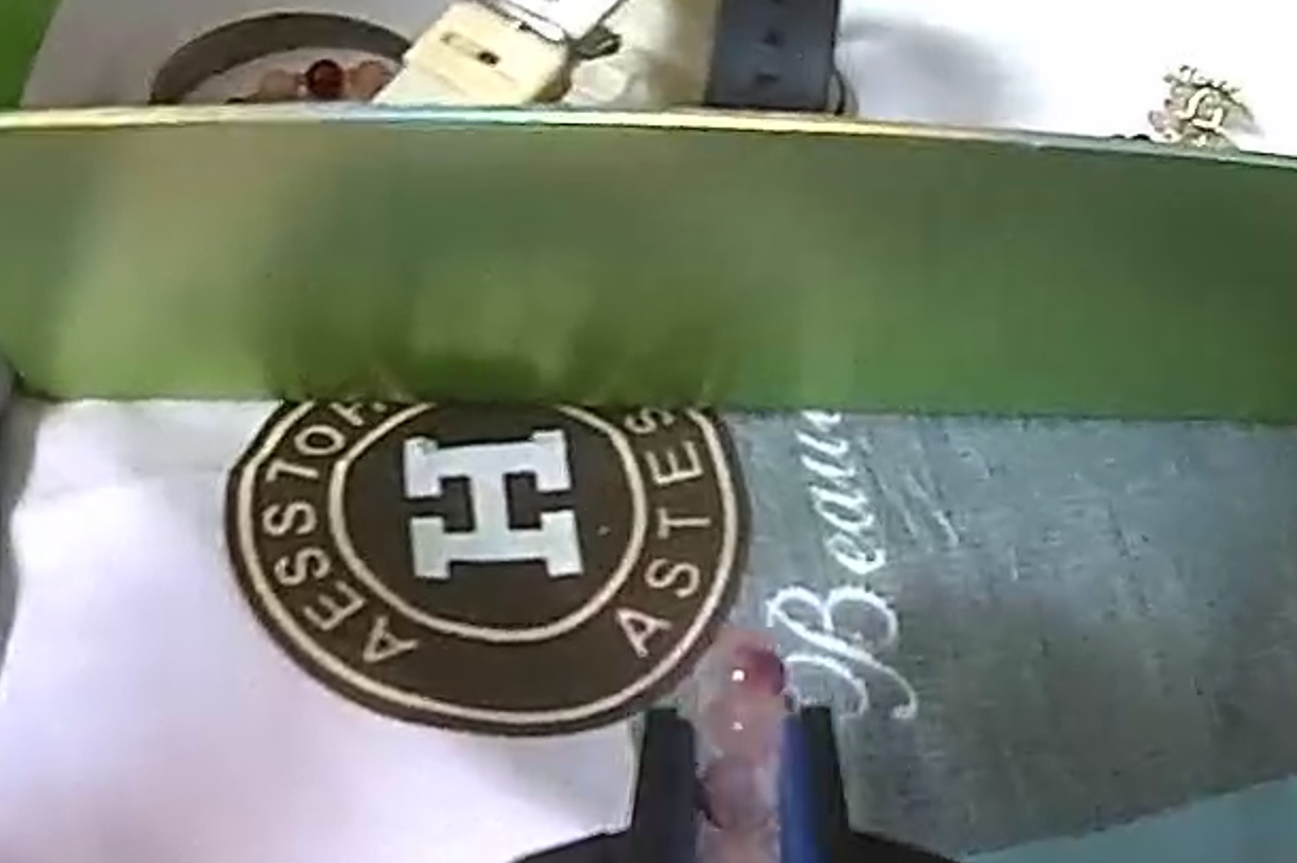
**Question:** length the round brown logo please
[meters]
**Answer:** 0.081 m

